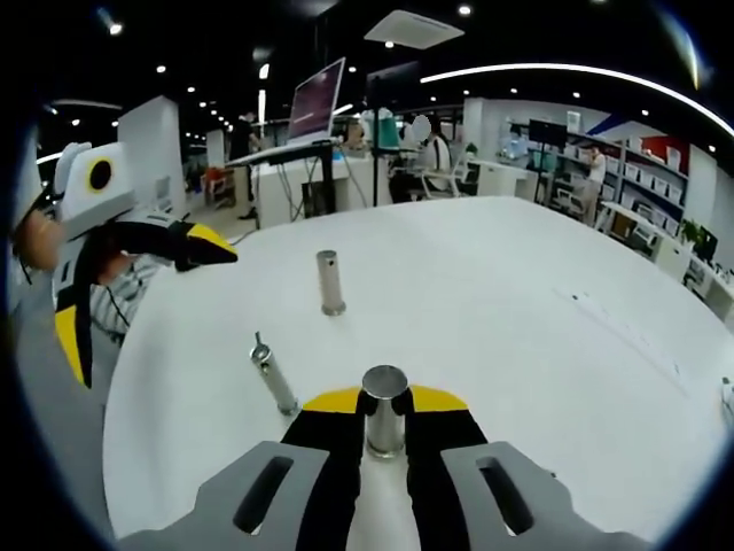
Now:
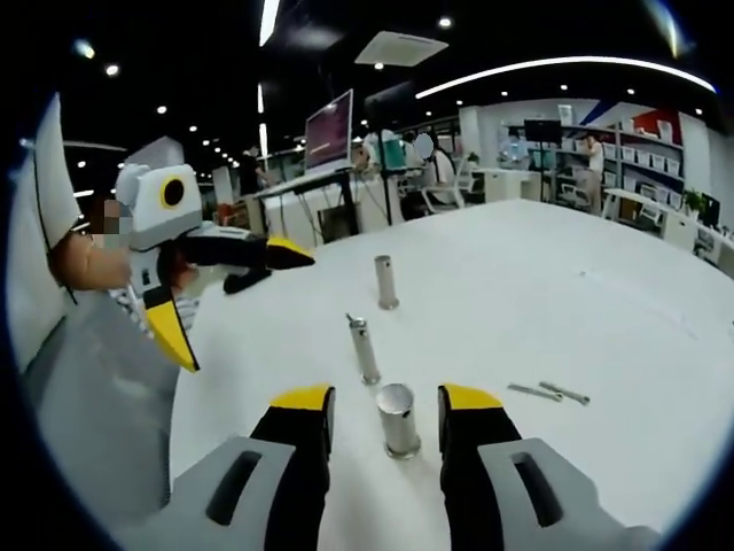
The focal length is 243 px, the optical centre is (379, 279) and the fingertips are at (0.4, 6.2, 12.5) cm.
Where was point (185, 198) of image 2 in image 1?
[112, 181]
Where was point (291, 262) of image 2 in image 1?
[214, 257]
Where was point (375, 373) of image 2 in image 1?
[292, 403]
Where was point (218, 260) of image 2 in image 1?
[145, 249]
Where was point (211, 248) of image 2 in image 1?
[138, 235]
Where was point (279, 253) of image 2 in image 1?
[201, 245]
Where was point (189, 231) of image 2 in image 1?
[119, 215]
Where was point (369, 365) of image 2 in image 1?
[283, 394]
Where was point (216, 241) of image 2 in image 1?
[143, 228]
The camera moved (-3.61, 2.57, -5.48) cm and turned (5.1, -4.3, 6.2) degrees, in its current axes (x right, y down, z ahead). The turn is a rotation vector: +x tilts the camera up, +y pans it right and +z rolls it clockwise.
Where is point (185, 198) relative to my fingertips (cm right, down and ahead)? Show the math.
Match in image 1: (112, 181)
Lens distortion: too large to triangulate
Estimated depth: about 15.4 cm
Right of the camera: about -17.3 cm
Down from the camera: about -7.2 cm
Offset = (right, down, depth) - fingertips = (-17.3, -7.2, 15.4) - (0.4, 6.2, 12.5) = (-17.7, -13.4, 2.9) cm
Between the fingers? no
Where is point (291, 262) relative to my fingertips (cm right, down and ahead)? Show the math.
Match in image 1: (214, 257)
Lens distortion: too large to triangulate
Estimated depth: about 20.9 cm
Right of the camera: about -8.0 cm
Down from the camera: about -1.6 cm
Offset = (right, down, depth) - fingertips = (-8.0, -1.6, 20.9) - (0.4, 6.2, 12.5) = (-8.4, -7.8, 8.4) cm
Between the fingers? no
